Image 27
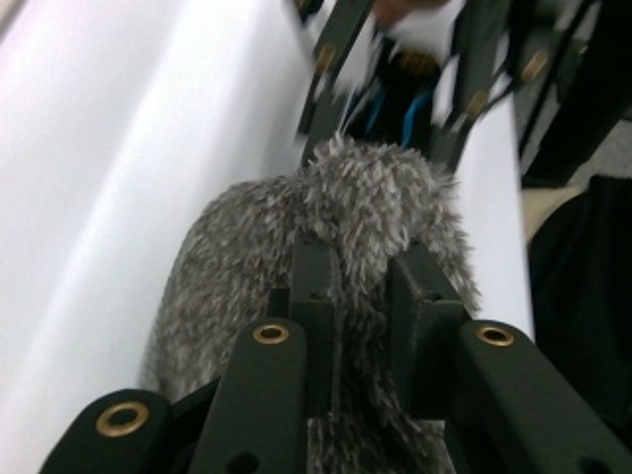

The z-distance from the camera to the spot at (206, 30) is twenty-six centimetres.
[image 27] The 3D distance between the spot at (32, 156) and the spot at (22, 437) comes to thirteen centimetres.
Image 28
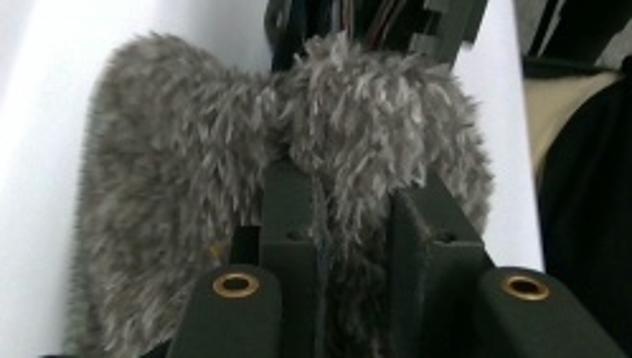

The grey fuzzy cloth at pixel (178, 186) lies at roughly twelve centimetres from the camera.
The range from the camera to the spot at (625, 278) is twenty-nine centimetres.
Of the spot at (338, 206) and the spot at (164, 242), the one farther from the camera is the spot at (164, 242).
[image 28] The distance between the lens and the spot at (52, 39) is twenty-three centimetres.
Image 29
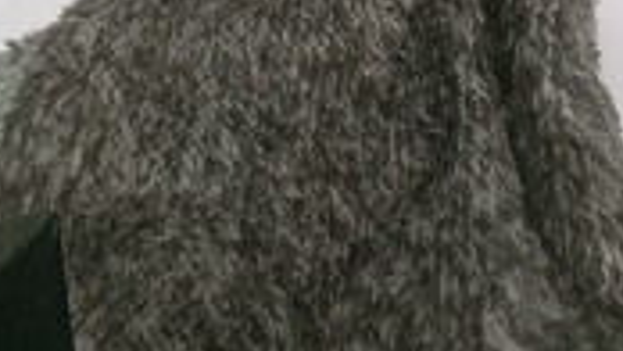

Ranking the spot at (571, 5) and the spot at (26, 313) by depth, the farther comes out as the spot at (571, 5).
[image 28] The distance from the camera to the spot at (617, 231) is thirty centimetres.
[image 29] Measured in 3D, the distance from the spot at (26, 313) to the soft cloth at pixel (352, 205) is seven centimetres.
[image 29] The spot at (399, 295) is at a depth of twelve centimetres.
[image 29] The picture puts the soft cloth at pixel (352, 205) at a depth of fourteen centimetres.
